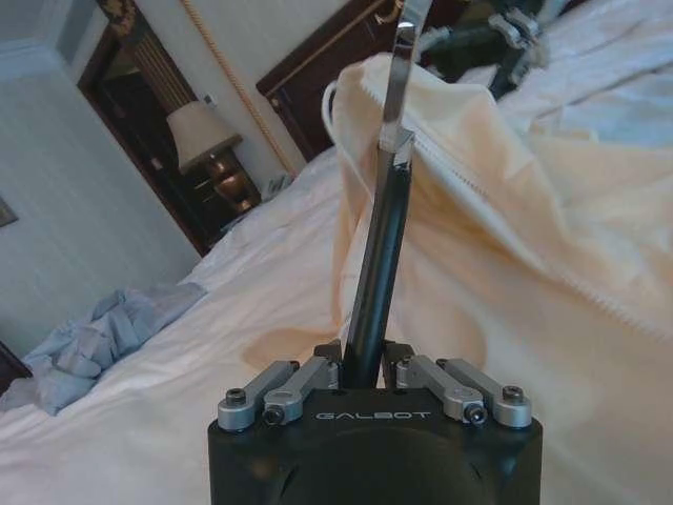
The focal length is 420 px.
Prompt: How far is the spot at (78, 285) from where the picture was taken? A rough figure will do.
Response: Around 307 cm

Prompt: Distance, the spot at (19, 305) to the spot at (314, 213)? A rough figure will do.
Response: Around 280 cm

Prompt: distance from camera to the spot at (17, 143)? A rough figure will do.
Response: Around 299 cm

Prompt: Compared with the spot at (19, 305), is the spot at (314, 213) farther from the camera?
Response: No

Prompt: Find the distance between the spot at (309, 407) and the spot at (150, 295). A rough figure will do.
Response: Around 100 cm

